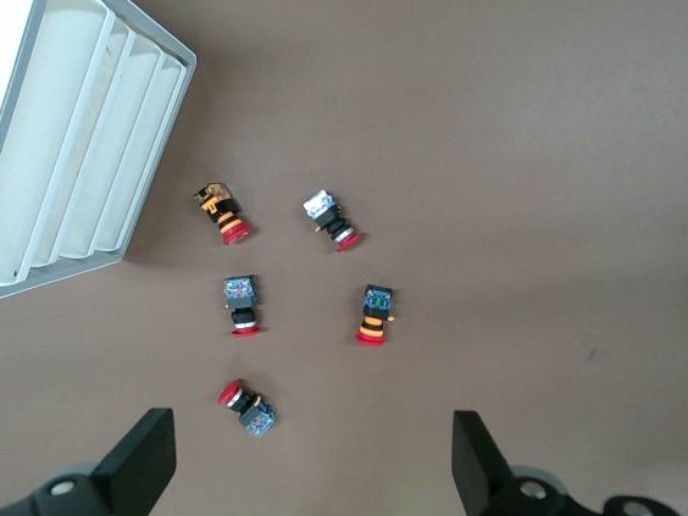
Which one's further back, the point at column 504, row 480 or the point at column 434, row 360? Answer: The point at column 434, row 360.
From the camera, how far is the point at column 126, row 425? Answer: Around 67.0 cm.
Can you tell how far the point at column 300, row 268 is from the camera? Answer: Around 63.1 cm.
